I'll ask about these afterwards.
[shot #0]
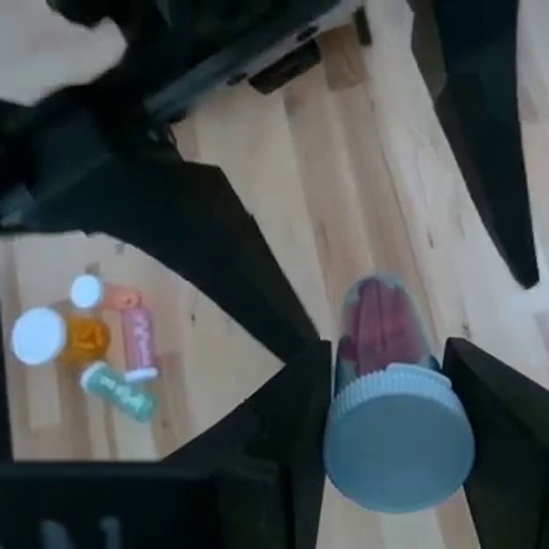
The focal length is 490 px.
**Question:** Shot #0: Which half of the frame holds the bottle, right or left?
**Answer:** left

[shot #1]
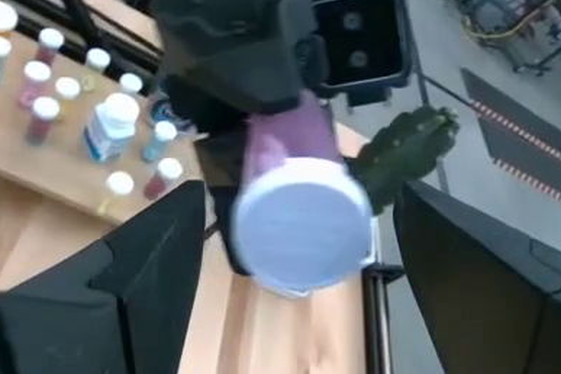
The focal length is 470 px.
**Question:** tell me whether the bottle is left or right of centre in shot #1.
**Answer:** left

